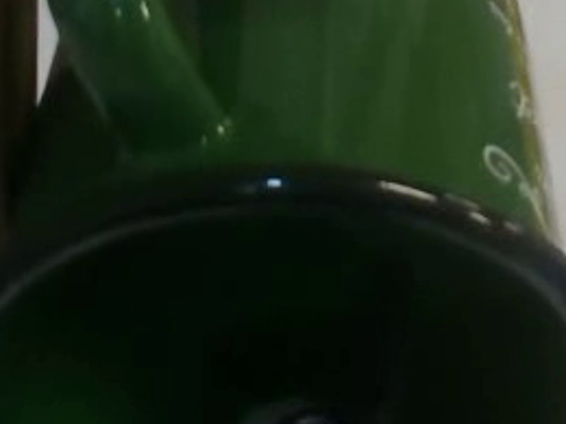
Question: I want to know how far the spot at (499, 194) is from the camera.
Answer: 6.8 in.

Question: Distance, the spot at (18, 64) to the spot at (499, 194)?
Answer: 2.7 in.

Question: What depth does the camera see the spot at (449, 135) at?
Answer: 7.0 in.

